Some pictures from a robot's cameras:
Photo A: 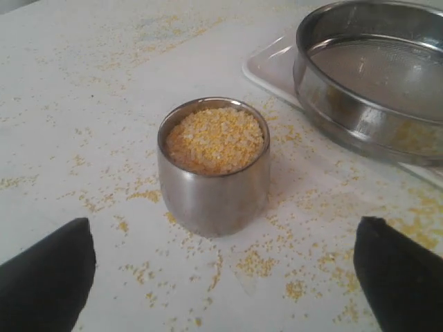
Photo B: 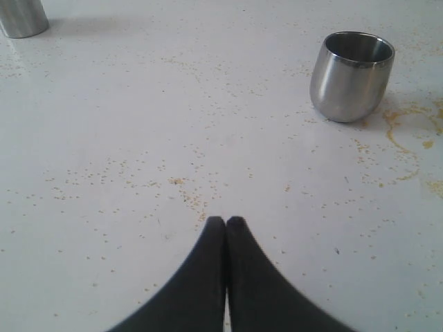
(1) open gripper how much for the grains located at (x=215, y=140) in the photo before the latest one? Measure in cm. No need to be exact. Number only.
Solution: 6
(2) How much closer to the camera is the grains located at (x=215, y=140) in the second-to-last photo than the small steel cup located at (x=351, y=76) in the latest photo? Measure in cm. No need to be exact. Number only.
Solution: 12
